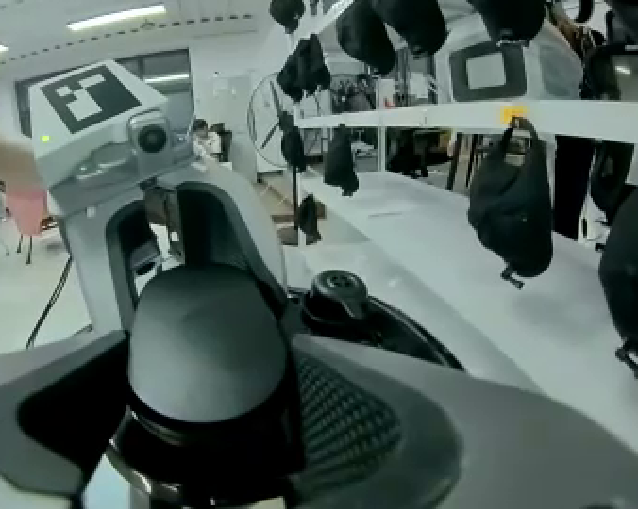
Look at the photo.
Hey, which is nearer the camera, the spot at (229, 132) or the spot at (14, 2)? Format: JSON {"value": "spot at (14, 2)"}
What's the camera depth reading for the spot at (48, 176) (mm)? Format: JSON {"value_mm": 107}
Which is closest to the camera between the spot at (404, 181) and the spot at (108, 249)? Format: JSON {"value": "spot at (108, 249)"}
Please report the distance between the lens and the spot at (251, 38). (in mm) Format: JSON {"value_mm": 3719}
Please report the distance between the lens and the spot at (250, 234). (in mm) Format: JSON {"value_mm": 148}
Compute the norm of the vector from the spot at (48, 176) to the spot at (14, 2). (in mm) Format: JSON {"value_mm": 4023}
From the spot at (404, 181), how far is the spot at (108, 249) (mm)? Format: JSON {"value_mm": 1678}
